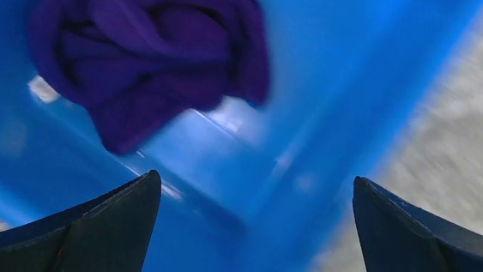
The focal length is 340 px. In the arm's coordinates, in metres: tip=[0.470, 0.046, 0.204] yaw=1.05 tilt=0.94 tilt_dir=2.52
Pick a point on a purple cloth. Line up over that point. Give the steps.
Purple cloth: at (141, 46)
Going straight down, the gripper lands at: (238, 171)
Error right in the picture: about -0.075 m
Error up in the picture: about 0.093 m
Picture right, in the arm's axes = (cos(yaw), sin(yaw)) = (cos(1.05), sin(1.05)) = (0.498, 0.867)
Picture up, in the arm's axes = (-sin(yaw), cos(yaw)) = (-0.867, 0.498)
Move = error right * picture right + error up * picture up = -0.075 * (0.498, 0.867) + 0.093 * (-0.867, 0.498) = (-0.118, -0.019) m
Goal = tip + move = (0.470, 0.046) + (-0.118, -0.019) = (0.352, 0.027) m
Distance to move = sqrt((-0.118)^2 + (-0.019)^2) = 0.120 m
Already lined up (within 0.02 m)? 0.120 >= 0.02, so no
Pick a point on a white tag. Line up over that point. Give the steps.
White tag: at (40, 88)
Going straight down, the gripper lands at: (238, 171)
Error right in the picture: about -0.183 m
Error up in the picture: about 0.074 m
Picture right, in the arm's axes = (cos(yaw), sin(yaw)) = (cos(1.05), sin(1.05)) = (0.498, 0.867)
Picture up, in the arm's axes = (-sin(yaw), cos(yaw)) = (-0.867, 0.498)
Move = error right * picture right + error up * picture up = -0.183 * (0.498, 0.867) + 0.074 * (-0.867, 0.498) = (-0.155, -0.122) m
Goal = tip + move = (0.470, 0.046) + (-0.155, -0.122) = (0.315, -0.076) m
Distance to move = sqrt((-0.155)^2 + (-0.122)^2) = 0.197 m
Already lined up (within 0.02 m)? 0.197 >= 0.02, so no
